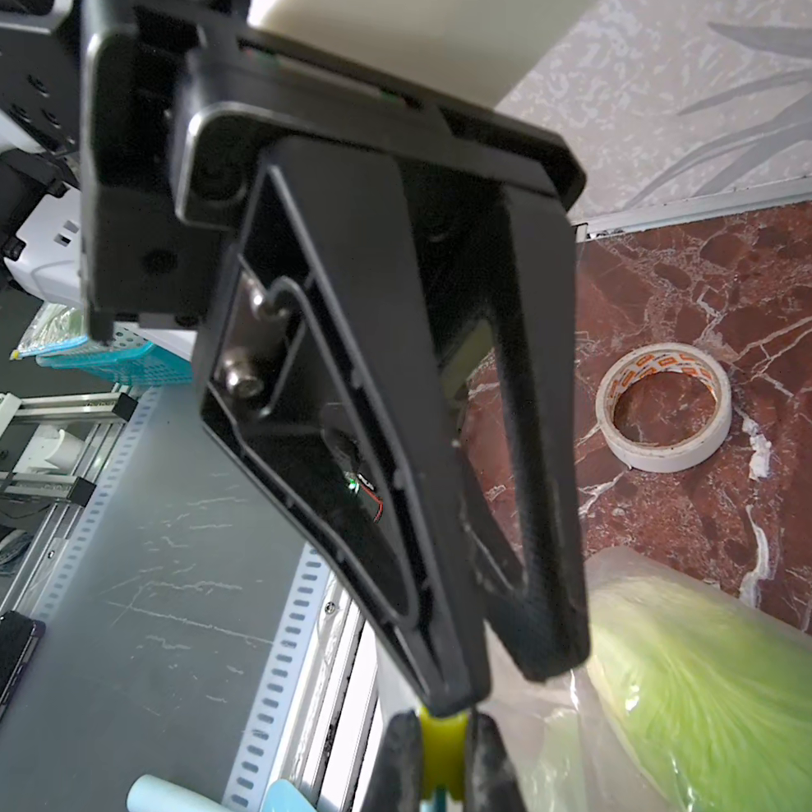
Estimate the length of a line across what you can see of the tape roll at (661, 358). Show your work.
Real size ~ 9.7 cm
Edges: (663, 343), (663, 472)
Size in pixels = 472 - 343 = 129 px
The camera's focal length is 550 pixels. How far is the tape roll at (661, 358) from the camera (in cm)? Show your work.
Depth = focal length * real size / size in pixels = 550 * 9.7 / 129 = 41.4 cm
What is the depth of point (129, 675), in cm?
54.2
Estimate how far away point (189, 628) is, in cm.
53.5
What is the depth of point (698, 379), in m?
0.42
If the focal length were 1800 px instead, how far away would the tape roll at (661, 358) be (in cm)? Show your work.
Depth = focal length * real size / size in pixels = 1800 * 9.7 / 129 = 135.3 cm
